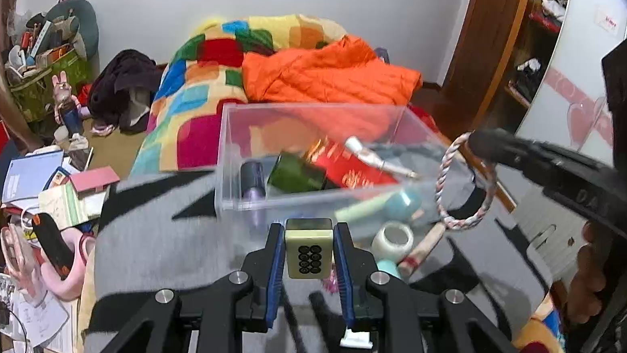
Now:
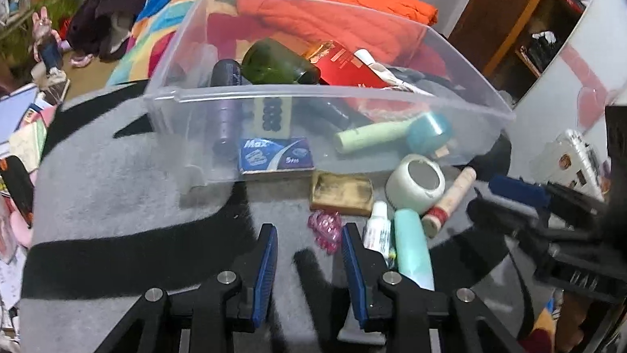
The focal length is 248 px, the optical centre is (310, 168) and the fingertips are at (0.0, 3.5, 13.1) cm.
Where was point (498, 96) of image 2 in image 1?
[459, 165]
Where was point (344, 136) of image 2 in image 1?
[339, 214]
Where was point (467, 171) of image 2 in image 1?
[437, 226]
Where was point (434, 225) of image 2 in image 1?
[406, 270]
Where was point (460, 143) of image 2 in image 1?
[432, 205]
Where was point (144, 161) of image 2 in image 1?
[200, 238]
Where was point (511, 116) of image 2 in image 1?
[470, 178]
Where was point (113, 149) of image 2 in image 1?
[173, 229]
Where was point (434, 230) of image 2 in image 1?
[407, 273]
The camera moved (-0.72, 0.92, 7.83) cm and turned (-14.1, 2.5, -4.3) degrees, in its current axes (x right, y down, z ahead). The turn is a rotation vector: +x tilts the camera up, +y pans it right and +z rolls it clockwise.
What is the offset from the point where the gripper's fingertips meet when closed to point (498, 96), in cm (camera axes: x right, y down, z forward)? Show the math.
Same point in image 1: (459, 165)
Lens distortion: too large to triangulate
Estimated depth ≈ 16.7 cm
Right of the camera ≈ 16.7 cm
Down from the camera ≈ -6.4 cm
From the fingertips = (right, down, depth) - fingertips = (16.7, -6.4, 16.7) - (0.0, 3.5, 13.1) = (16.7, -9.9, 3.6) cm
Between the fingers? no
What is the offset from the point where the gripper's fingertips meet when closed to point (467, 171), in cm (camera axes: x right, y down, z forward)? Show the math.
Same point in image 1: (437, 226)
Lens distortion: too large to triangulate
Estimated depth ≈ 18.2 cm
Right of the camera ≈ 13.4 cm
Down from the camera ≈ 0.3 cm
From the fingertips = (right, down, depth) - fingertips = (13.4, 0.3, 18.2) - (0.0, 3.5, 13.1) = (13.4, -3.2, 5.1) cm
Between the fingers? no
